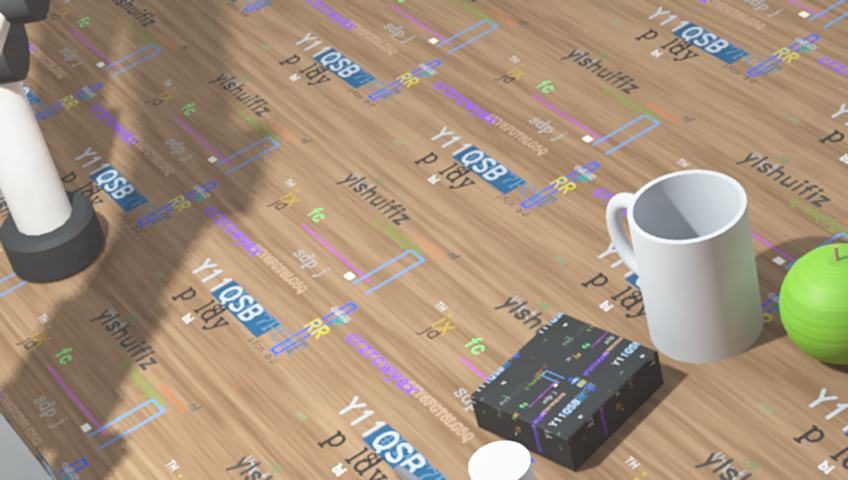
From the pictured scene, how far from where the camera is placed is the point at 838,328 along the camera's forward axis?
112.5 cm

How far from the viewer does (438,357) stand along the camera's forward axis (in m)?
1.250

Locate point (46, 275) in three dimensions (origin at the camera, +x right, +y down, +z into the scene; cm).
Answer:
(-26.9, 2.5, 139.8)

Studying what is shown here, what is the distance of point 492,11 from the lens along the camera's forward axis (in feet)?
5.155

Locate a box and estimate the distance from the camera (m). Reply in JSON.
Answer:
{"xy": [567, 390], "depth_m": 1.158}

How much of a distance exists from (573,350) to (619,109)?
294 millimetres

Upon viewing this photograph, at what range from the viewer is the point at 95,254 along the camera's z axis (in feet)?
4.630

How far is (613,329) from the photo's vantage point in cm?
123.5

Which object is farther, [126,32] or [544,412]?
[126,32]

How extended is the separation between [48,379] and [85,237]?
126 mm

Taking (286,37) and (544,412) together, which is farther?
(286,37)

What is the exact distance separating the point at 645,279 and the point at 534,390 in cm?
9.5

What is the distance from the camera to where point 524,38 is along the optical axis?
1529 mm

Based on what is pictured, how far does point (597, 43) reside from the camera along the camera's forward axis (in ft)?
4.924

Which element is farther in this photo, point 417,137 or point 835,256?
point 417,137

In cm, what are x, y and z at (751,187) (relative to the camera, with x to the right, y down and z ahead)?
(22.1, -3.5, 131.9)

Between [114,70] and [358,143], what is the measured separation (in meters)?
0.274

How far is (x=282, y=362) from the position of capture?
1.279 metres
